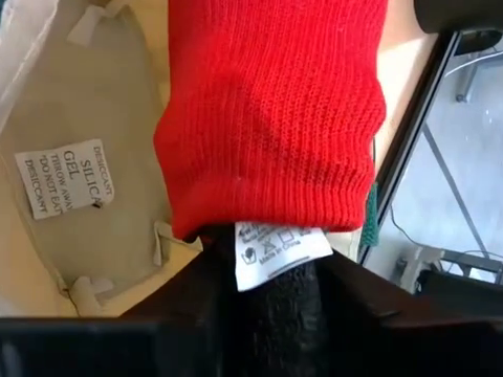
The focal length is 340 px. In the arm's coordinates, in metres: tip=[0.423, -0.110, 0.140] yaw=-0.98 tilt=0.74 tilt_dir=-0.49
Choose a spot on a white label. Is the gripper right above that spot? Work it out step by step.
White label: at (281, 251)
Spot straight below the gripper: (116, 214)
Error right in the picture ≈ -0.019 m (measured in the arm's xy plane; from this camera angle, the point appears right of the landing spot)
Error up in the picture ≈ 0.006 m (measured in the arm's xy plane; from this camera angle, the point appears below the landing spot)
Picture right, in the arm's axes = (cos(yaw), sin(yaw)) = (cos(-0.98), sin(-0.98)) = (0.557, -0.830)
Picture up, in the arm's axes = (-sin(yaw), cos(yaw)) = (0.830, 0.557)
Move = error right · picture right + error up · picture up = -0.019 · (0.557, -0.830) + 0.006 · (0.830, 0.557) = (-0.006, 0.019) m
New position = tip + move = (0.423, -0.110) + (-0.006, 0.019) = (0.417, -0.091) m
Length of the move = √((-0.006)² + 0.019²) = 0.01992 m
Lined up (within 0.02 m)? 0.01992 < 0.02, so yes
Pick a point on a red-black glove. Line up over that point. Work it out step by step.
Red-black glove: at (271, 105)
Spot straight below the gripper: (116, 214)
Error right in the picture ≈ -0.018 m (measured in the arm's xy plane; from this camera angle, the point appears right of the landing spot)
Error up in the picture ≈ 0.039 m
Picture right, in the arm's axes = (cos(yaw), sin(yaw)) = (cos(-0.98), sin(-0.98)) = (0.557, -0.830)
Picture up, in the arm's axes = (-sin(yaw), cos(yaw)) = (0.830, 0.557)
Move = error right · picture right + error up · picture up = -0.018 · (0.557, -0.830) + 0.039 · (0.830, 0.557) = (0.022, 0.037) m
New position = tip + move = (0.423, -0.110) + (0.022, 0.037) = (0.445, -0.073) m
Length of the move = √(0.022² + 0.037²) = 0.043 m
Lined up before moving (within 0.02 m)? 0.043 ≥ 0.02, so no
